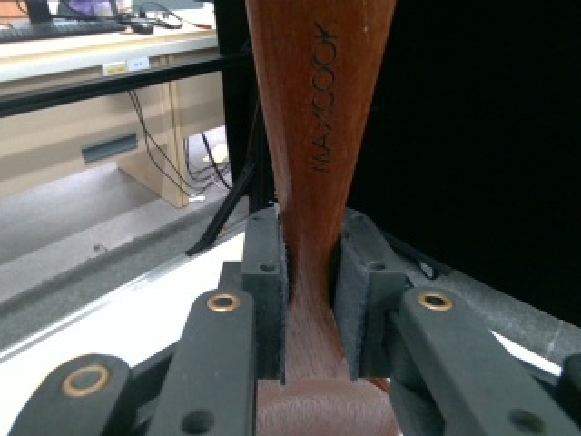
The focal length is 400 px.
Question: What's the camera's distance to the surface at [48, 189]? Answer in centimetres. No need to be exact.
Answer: Approximately 183 cm.

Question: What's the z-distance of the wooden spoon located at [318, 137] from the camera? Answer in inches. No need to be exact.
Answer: Somewhere near 3 in.

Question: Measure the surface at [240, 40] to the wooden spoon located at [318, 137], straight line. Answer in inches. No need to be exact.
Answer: The distance is about 51 in.

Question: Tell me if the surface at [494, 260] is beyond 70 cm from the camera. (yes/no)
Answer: Yes.

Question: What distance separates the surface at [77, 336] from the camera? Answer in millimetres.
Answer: 454 mm or so.

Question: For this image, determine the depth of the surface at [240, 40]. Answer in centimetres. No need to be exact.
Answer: Around 123 cm.

